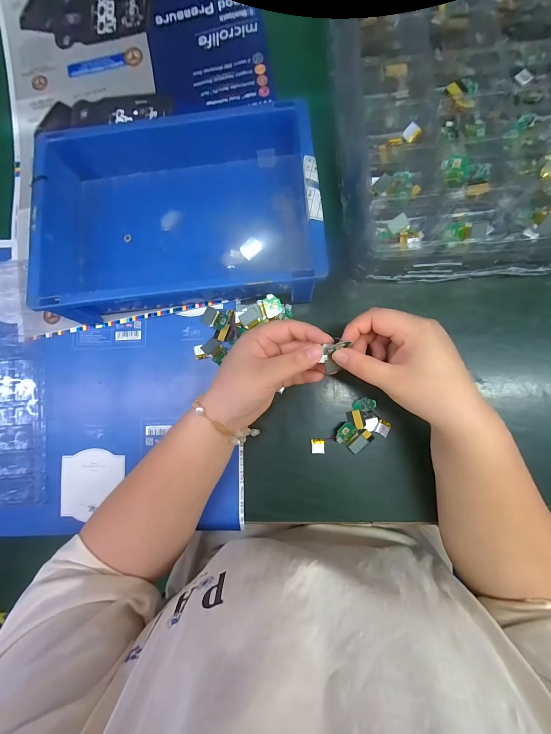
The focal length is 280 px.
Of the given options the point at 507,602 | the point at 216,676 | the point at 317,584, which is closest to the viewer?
the point at 216,676

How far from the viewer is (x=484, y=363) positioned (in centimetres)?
32.7

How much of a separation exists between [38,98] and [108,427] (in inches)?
19.33

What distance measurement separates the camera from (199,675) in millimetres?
165

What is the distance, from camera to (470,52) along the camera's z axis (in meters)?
0.318

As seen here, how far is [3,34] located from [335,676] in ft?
2.866

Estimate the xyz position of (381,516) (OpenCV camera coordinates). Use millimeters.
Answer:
(116, 164, 310)

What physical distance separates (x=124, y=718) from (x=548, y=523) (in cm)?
33.7

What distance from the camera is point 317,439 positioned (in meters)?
0.325

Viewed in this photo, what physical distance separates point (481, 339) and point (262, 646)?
361 millimetres

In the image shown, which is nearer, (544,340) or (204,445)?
(204,445)

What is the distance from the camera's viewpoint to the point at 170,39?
406 millimetres

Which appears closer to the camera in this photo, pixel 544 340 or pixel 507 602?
pixel 507 602

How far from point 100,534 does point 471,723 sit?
11.60 inches

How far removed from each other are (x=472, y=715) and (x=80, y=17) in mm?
850

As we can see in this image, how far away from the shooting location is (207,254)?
1.121 ft

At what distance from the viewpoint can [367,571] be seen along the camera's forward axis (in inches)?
9.47

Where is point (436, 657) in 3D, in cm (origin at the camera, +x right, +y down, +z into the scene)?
(10.0, 18.2, 17.6)

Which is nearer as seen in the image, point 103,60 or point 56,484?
point 56,484

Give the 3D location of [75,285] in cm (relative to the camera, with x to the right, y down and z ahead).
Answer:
(-23.8, -9.8, 33.7)

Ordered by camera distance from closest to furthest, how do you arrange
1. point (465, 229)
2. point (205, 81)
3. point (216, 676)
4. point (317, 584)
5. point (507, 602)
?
point (216, 676), point (317, 584), point (507, 602), point (465, 229), point (205, 81)

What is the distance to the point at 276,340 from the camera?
26.6 cm

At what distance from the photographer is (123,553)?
25.4 cm
